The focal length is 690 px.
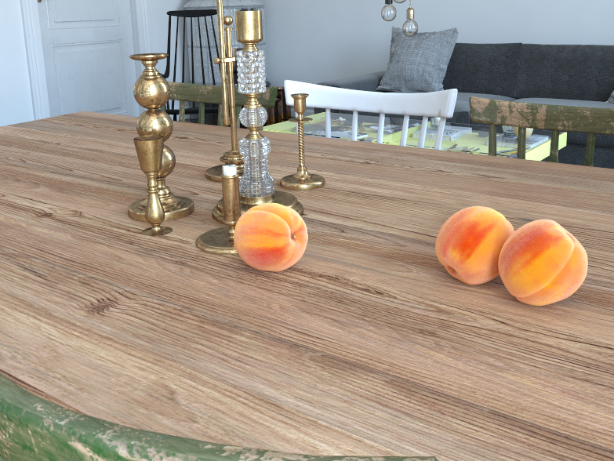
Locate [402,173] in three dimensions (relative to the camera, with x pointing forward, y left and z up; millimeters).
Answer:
(1264, -176, 105)

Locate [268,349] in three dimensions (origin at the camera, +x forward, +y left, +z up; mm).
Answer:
(649, 35, -108)

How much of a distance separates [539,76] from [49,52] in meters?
3.63

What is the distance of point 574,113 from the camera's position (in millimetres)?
1329

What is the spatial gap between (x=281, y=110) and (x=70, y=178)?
4.99 m

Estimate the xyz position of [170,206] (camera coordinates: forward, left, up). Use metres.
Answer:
(1.05, 0.21, 0.04)

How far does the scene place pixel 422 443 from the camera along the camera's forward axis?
509 millimetres

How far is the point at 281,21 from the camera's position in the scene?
615cm

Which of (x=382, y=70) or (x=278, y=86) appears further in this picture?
(x=278, y=86)

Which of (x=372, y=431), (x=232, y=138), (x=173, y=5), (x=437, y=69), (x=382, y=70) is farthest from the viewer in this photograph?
(x=173, y=5)

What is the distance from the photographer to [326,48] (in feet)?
19.5

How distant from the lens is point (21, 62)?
5.01 metres

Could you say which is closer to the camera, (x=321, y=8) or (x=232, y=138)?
(x=232, y=138)

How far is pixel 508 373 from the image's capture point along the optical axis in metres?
0.60

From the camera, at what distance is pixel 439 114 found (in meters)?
1.45

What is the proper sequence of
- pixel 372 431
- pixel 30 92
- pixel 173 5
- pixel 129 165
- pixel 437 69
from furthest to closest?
1. pixel 173 5
2. pixel 30 92
3. pixel 437 69
4. pixel 129 165
5. pixel 372 431

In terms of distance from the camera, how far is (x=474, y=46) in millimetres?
4773

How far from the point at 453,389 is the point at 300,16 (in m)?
5.81

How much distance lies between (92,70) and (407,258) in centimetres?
524

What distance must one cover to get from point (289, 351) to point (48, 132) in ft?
4.57

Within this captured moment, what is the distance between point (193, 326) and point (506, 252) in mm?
327

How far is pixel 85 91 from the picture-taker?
5.56 metres

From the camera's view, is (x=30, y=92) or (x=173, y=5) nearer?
(x=30, y=92)
